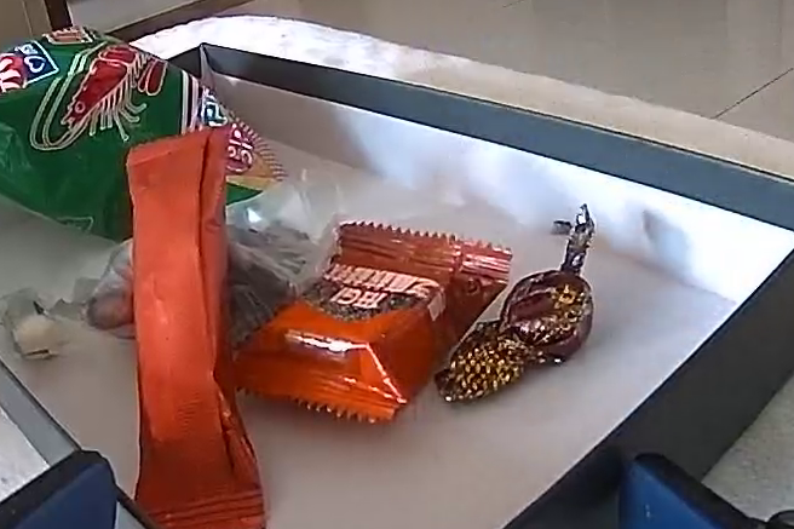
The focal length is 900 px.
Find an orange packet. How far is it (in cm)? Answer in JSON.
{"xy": [361, 332], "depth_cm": 21.3}
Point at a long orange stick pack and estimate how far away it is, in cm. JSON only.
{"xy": [189, 341], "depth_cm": 21.5}
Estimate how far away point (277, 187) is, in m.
0.297
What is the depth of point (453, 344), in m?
0.230
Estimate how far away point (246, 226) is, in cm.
26.7
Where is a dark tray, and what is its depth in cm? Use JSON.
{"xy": [758, 295], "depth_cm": 18.0}
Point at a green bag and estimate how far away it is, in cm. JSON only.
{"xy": [80, 126], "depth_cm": 29.6}
